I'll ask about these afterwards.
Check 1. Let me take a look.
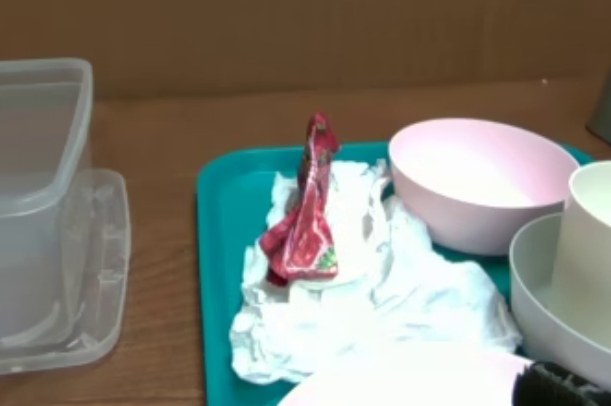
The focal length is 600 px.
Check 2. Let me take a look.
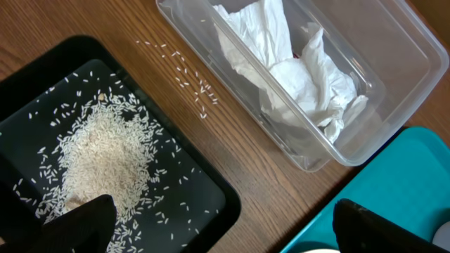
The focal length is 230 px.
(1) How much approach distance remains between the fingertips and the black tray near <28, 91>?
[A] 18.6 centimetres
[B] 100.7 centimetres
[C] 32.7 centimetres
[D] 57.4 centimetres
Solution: [A]
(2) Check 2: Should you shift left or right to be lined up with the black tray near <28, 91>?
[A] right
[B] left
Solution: [B]
